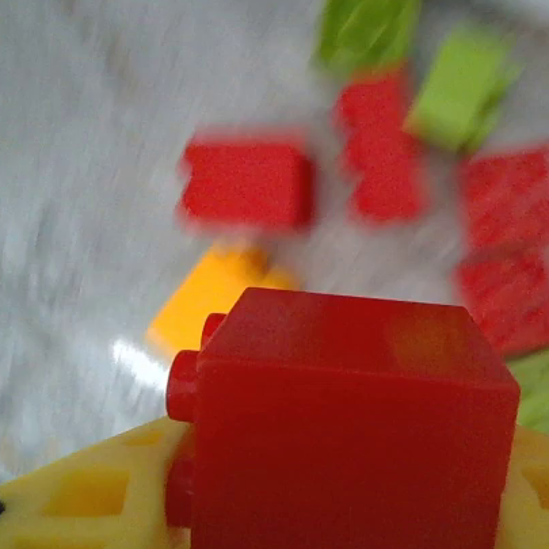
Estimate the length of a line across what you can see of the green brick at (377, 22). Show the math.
True span: about 3.2 cm
Edge pixels: (324, 11), (414, 30)
Span in pixels = sqrt((414 - 324)^2 + (30 - 11)^2) = 92 px
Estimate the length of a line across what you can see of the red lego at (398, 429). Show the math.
True span: about 3.4 cm
Edge pixels: (195, 427), (512, 431)
Span in pixels = sqrt((512 - 195)^2 + (431 - 427)^2) = 317 px
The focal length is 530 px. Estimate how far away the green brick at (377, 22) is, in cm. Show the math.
Distance = focal length * true span / span in pixels = 530 * 3.2 / 92 = 18.4 cm
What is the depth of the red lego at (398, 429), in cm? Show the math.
Distance = focal length * true span / span in pixels = 530 * 3.4 / 317 = 5.7 cm
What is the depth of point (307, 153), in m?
0.19
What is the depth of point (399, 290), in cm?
19.6
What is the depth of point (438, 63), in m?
0.17
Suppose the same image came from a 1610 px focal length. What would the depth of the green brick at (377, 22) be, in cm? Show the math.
Distance = focal length * true span / span in pixels = 1610 * 3.2 / 92 = 56.0 cm
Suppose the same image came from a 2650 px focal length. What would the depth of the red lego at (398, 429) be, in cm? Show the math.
Distance = focal length * true span / span in pixels = 2650 * 3.4 / 317 = 28.4 cm
